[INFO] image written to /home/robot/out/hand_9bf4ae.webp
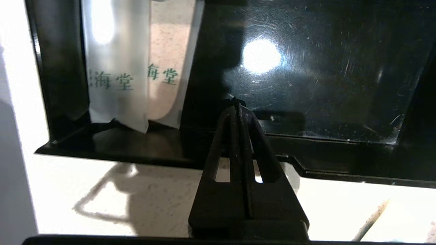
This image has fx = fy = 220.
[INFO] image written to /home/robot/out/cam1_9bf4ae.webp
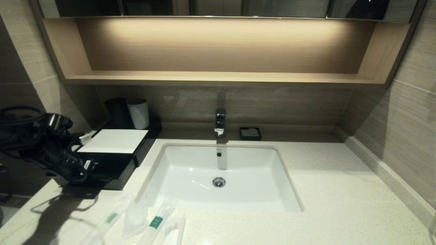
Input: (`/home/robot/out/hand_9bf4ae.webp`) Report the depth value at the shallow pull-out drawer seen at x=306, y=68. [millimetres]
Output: Roughly 159 millimeters.
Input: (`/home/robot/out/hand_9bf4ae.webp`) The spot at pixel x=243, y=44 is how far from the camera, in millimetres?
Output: Roughly 154 millimeters.
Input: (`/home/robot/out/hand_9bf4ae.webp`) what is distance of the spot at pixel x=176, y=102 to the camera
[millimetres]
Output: Roughly 172 millimeters.
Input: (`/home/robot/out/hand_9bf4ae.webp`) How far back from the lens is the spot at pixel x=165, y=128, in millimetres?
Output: Roughly 179 millimeters.
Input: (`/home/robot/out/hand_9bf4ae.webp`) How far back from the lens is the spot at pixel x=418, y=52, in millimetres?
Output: Roughly 152 millimeters.
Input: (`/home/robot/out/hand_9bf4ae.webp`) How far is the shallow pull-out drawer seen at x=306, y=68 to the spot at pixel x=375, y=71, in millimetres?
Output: Roughly 49 millimeters.
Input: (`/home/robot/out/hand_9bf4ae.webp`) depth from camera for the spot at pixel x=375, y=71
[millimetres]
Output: Roughly 158 millimeters.
